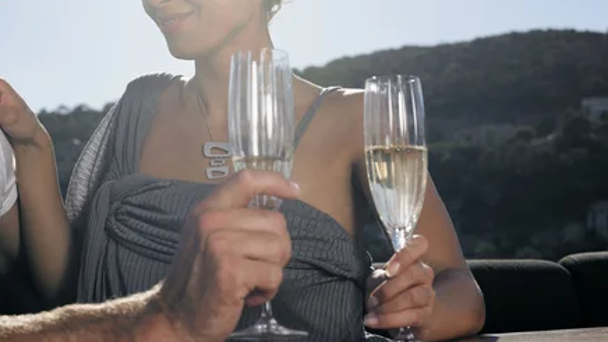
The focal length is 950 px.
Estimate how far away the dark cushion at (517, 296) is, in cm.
252.1
